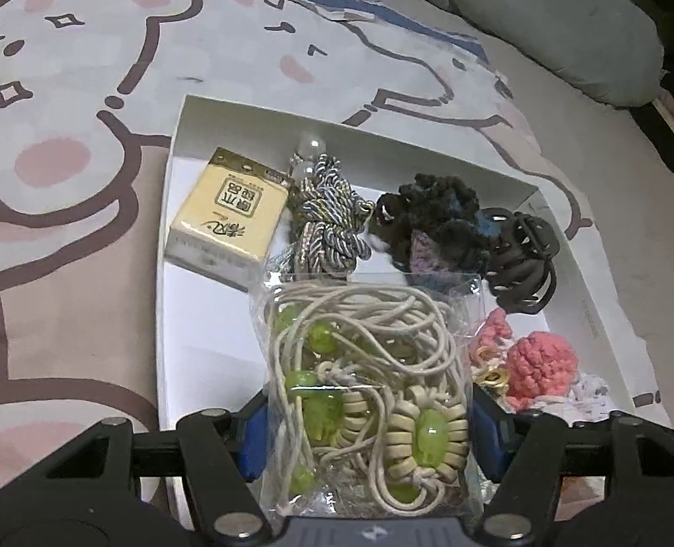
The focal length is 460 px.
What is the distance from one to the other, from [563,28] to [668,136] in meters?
0.45

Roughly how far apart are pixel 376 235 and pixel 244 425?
22.8cm

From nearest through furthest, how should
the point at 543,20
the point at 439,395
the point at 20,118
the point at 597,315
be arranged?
1. the point at 439,395
2. the point at 20,118
3. the point at 597,315
4. the point at 543,20

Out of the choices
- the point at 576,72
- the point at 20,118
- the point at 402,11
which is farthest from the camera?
the point at 576,72

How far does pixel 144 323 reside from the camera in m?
0.22

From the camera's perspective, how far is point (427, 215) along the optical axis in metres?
0.29

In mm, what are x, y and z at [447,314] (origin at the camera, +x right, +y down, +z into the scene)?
(36, 13, 145)

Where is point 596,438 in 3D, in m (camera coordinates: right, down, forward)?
(0.057, 0.037, 0.085)

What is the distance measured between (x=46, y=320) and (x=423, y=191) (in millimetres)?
236

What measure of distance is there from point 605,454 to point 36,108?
0.34 m

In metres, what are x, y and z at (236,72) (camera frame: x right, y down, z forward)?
(-0.088, -0.171, 0.357)

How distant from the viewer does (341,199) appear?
0.915 ft

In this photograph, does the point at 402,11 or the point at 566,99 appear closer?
the point at 402,11

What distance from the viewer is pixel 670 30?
0.99 m

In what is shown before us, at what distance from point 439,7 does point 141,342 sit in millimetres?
780

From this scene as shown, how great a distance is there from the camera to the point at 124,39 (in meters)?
0.31

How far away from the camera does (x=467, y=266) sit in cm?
29.2

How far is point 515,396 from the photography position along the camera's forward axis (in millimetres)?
281

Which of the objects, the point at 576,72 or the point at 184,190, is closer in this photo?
the point at 184,190

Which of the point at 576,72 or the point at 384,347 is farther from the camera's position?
the point at 576,72

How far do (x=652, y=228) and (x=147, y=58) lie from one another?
798mm

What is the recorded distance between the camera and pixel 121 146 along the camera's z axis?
266 millimetres

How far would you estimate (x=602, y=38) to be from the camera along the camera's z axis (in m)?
0.84
